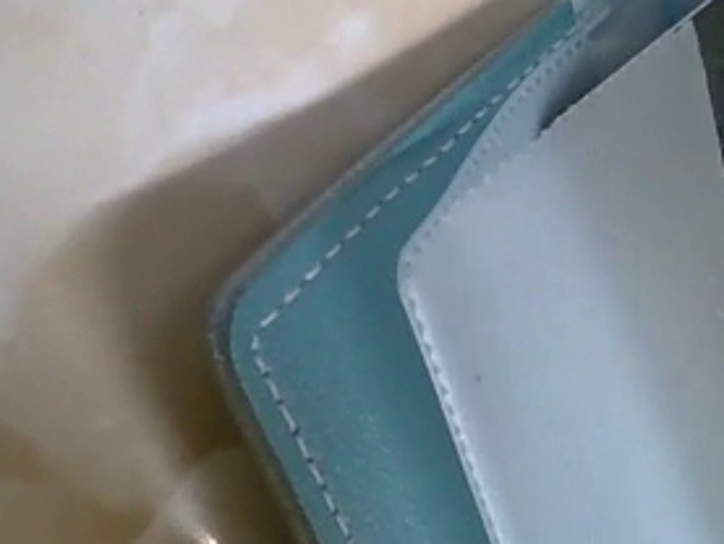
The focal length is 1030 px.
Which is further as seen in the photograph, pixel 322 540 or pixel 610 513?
pixel 610 513

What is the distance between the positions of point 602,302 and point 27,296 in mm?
57

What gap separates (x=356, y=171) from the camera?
9.0cm

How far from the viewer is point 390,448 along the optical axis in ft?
0.286

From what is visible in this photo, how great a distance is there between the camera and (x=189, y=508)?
8.7cm

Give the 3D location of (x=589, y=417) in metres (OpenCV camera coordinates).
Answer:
(0.022, 0.014, 0.104)

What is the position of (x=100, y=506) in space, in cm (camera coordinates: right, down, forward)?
(-2.1, 1.9, 8.2)

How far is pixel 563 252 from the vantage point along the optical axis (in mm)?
101

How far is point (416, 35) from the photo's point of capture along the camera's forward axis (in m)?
0.101

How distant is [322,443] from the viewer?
83mm

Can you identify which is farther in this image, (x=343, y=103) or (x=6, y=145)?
(x=343, y=103)

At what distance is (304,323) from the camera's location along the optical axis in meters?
0.082

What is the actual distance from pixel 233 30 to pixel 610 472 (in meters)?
0.058

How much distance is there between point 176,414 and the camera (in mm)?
86

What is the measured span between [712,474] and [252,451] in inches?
2.24

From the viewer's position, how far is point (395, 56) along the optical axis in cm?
10.0

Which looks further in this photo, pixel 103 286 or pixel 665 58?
pixel 665 58

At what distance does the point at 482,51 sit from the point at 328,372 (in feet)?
0.138

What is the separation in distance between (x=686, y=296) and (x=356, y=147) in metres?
0.042

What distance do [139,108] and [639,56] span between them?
2.08 inches

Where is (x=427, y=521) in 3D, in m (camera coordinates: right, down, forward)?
(0.006, 0.022, 0.090)
